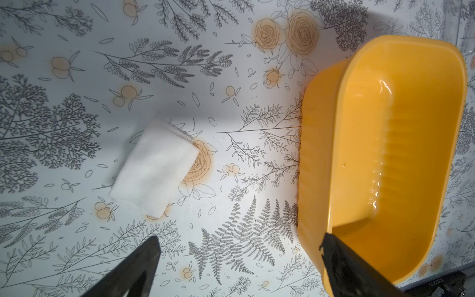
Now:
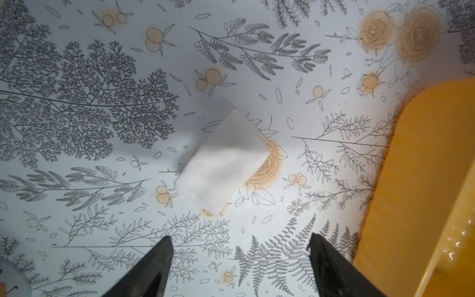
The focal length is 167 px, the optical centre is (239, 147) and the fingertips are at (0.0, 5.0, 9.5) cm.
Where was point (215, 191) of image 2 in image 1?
[153, 195]
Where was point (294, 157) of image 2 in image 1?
[223, 150]
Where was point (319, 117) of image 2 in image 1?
[236, 112]
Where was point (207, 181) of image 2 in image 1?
[143, 188]
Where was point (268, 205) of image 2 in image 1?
[209, 197]
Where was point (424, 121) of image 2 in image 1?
[313, 101]
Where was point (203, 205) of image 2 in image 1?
[144, 211]
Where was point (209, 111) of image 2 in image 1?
[132, 124]
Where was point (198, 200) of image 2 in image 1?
[138, 208]
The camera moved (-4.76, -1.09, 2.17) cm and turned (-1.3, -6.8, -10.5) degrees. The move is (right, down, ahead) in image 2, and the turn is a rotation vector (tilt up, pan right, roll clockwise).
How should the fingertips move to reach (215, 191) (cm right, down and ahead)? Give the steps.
Same point in image 1: (153, 195)
Lens distortion: small
Without the rotation = (153, 195) rotated by (1.3, 6.8, 10.5) degrees = (171, 175)
Parallax in x = 171 - 215 = -44 px
Pixels from centre = 171 - 239 = -68 px
Depth = (focal length × move right - pixels from centre × move ahead) / parallax = (167 × (-4.76) - (-68) × 2.17) / (-44) = (-794.92 - (-147.56)) / (-44) = -647.36 / (-44) = 14.7 cm
Right of the camera ≈ -2.1 cm
Down from the camera ≈ 3.6 cm
From the fingertips = (right, down, depth) - fingertips = (-2.1, 3.6, 14.7) - (0.0, 5.0, 9.5) = (-2.1, -1.4, 5.2) cm
If I closed now, would that point be between the fingertips? no
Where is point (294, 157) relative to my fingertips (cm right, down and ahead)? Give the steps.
Same point in image 1: (223, 150)
Lens distortion: small
Without the rotation = (223, 150) rotated by (1.3, 6.8, 10.5) degrees = (243, 145)
Parallax in x = 243 - 294 = -51 px
Pixels from centre = 243 - 239 = 4 px
Depth = (focal length × move right - pixels from centre × move ahead) / parallax = (167 × (-4.76) - 4 × 2.17) / (-51) = (-794.92 - 8.68) / (-51) = -803.6 / (-51) = 15.8 cm
Right of the camera = (x - centre x) × depth / focal length = (294 - 239) × 15.8 / 167 = 5.2 cm
Down from the camera = (y - centre y) × depth / focal length = (157 - 147) × 15.8 / 167 = 0.9 cm
From the fingertips = (right, down, depth) - fingertips = (5.2, 0.9, 15.8) - (0.0, 5.0, 9.5) = (5.2, -4.1, 6.3) cm
If I closed now, would that point be between the fingertips? no
